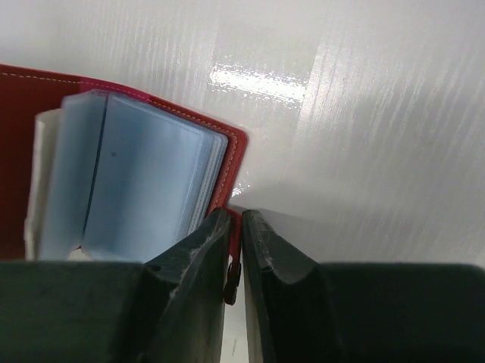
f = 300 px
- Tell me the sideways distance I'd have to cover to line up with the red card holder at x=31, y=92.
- left: 3.4 inches
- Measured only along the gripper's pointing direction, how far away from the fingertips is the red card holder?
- 1.0 inches
